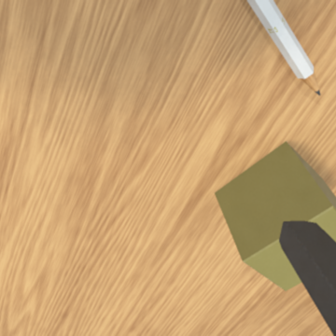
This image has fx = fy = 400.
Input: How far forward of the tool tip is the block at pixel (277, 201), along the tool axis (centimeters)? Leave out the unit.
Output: 7.3
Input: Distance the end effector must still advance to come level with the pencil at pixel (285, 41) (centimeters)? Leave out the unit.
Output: 8.1
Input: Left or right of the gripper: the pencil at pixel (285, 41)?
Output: right
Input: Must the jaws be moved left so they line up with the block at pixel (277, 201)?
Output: no
